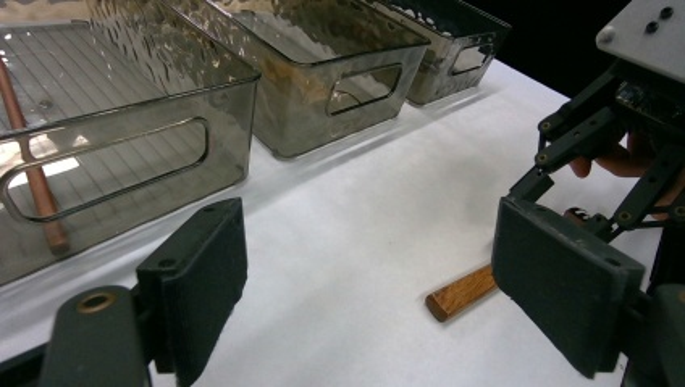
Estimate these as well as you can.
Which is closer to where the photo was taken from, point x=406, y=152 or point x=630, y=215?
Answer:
point x=630, y=215
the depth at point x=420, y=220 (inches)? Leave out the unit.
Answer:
9.9
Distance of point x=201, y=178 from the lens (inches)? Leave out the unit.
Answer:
7.9
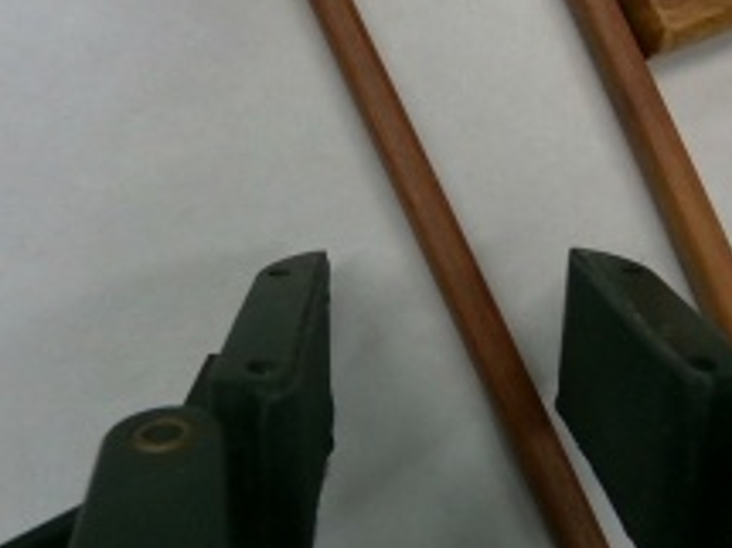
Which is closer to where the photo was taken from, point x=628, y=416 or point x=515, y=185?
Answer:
point x=628, y=416
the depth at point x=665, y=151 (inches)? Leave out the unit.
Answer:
4.5
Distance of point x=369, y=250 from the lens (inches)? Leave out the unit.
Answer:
4.5
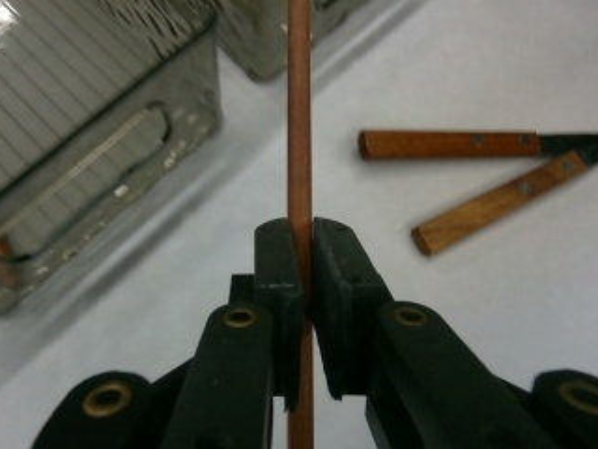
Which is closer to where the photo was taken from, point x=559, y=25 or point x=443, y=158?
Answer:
point x=443, y=158
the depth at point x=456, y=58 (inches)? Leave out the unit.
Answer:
9.7
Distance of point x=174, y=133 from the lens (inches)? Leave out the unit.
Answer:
7.0
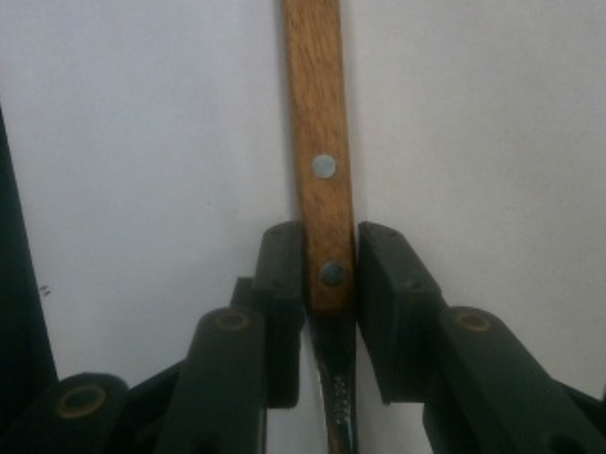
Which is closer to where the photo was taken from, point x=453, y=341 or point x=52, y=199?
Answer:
point x=453, y=341
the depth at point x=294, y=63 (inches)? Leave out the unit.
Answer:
3.5
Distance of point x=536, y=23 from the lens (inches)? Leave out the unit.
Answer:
4.8
